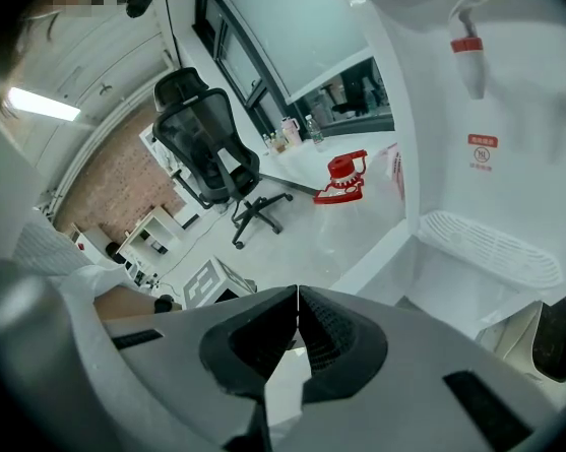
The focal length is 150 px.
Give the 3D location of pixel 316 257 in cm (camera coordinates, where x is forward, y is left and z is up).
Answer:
(83.2, -18.3, -17.7)

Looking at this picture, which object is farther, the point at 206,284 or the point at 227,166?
the point at 227,166

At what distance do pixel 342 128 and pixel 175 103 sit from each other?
1.049 m

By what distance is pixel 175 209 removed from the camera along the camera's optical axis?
285.5cm

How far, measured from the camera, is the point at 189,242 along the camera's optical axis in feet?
7.453

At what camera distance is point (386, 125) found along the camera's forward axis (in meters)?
0.581

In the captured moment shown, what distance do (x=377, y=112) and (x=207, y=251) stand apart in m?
1.970

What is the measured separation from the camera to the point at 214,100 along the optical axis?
75.2 centimetres

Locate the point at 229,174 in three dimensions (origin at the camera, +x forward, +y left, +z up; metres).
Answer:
(0.939, 0.352, 0.328)

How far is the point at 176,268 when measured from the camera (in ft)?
6.122

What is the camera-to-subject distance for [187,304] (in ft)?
0.461

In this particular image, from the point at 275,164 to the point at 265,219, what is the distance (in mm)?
659

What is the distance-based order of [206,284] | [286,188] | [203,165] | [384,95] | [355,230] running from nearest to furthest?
1. [206,284]
2. [355,230]
3. [384,95]
4. [203,165]
5. [286,188]

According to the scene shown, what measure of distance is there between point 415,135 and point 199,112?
106.4 centimetres

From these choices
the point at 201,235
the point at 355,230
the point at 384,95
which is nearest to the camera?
the point at 355,230

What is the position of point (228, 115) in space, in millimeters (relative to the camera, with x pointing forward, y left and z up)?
(858, 385, 726)

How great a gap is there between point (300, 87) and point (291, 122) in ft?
0.947

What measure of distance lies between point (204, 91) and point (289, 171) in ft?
3.003

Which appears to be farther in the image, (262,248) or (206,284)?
(262,248)

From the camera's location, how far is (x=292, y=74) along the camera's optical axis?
2.789 ft

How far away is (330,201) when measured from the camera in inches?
11.72

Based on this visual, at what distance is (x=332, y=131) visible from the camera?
0.964m

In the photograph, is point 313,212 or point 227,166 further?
point 313,212
